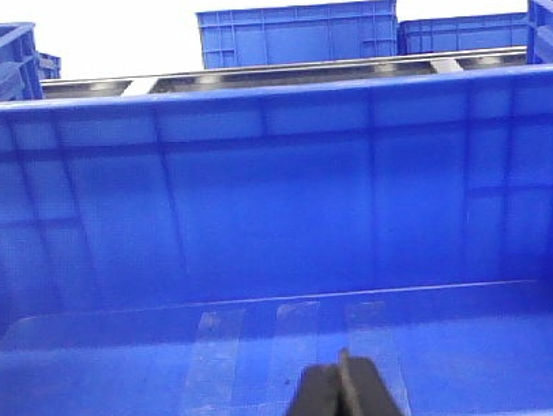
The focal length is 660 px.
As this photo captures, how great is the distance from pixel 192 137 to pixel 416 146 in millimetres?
146

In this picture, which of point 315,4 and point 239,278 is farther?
point 315,4

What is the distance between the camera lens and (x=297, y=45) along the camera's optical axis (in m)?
1.376

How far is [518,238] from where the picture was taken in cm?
46.0

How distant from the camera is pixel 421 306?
46.1cm

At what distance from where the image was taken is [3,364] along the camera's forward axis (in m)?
0.455

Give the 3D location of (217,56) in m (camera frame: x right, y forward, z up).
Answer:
(-0.119, 1.395, 0.308)

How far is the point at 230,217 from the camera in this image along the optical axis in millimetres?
463

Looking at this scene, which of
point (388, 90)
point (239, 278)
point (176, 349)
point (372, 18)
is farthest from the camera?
point (372, 18)

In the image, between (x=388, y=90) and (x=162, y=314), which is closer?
(x=388, y=90)

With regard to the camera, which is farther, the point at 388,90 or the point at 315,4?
the point at 315,4

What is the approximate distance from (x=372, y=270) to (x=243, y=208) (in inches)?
4.08

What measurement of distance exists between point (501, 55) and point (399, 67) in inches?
6.32

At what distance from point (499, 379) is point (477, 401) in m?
0.024

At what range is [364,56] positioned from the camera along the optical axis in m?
1.369

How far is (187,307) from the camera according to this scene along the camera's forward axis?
19.31 inches

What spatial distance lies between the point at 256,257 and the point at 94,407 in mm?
143

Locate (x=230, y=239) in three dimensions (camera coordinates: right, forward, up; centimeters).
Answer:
(-3.2, 47.0, -2.2)

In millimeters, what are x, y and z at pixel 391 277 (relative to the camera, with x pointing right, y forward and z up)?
(83, 478, -50)

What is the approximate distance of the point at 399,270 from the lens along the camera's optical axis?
0.475 meters

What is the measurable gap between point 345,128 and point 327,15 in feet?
3.217

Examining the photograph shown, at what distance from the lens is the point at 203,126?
43.7 cm

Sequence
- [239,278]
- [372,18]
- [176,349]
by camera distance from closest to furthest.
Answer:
[176,349] → [239,278] → [372,18]
